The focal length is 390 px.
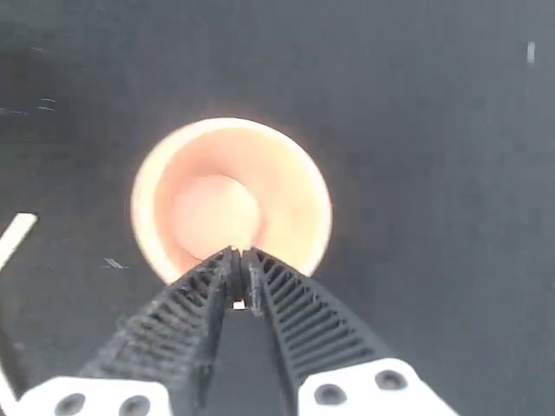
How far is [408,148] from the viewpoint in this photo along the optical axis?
29.2cm

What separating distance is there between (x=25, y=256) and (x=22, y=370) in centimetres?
6.2

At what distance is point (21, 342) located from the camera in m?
0.21

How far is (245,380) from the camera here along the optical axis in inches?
9.67

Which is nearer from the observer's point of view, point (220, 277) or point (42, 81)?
point (220, 277)

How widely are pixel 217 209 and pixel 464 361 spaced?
213 millimetres

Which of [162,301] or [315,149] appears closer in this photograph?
[162,301]

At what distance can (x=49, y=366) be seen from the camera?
0.22 m

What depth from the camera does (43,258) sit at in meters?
0.22

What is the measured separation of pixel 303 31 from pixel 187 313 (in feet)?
0.78

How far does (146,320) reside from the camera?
94 mm

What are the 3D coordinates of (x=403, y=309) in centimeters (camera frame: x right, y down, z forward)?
(8.3, 7.2, 28.0)

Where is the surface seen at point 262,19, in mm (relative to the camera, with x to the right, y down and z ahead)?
(-17, -130, 269)

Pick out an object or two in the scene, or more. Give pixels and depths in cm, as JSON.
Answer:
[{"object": "paper cup", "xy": [230, 195], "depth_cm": 23.9}]

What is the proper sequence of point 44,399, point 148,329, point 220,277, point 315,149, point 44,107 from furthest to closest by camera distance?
point 315,149, point 44,107, point 220,277, point 148,329, point 44,399

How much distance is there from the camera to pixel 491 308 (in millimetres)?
300

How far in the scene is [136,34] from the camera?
0.25 m

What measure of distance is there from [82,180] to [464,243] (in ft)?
0.88
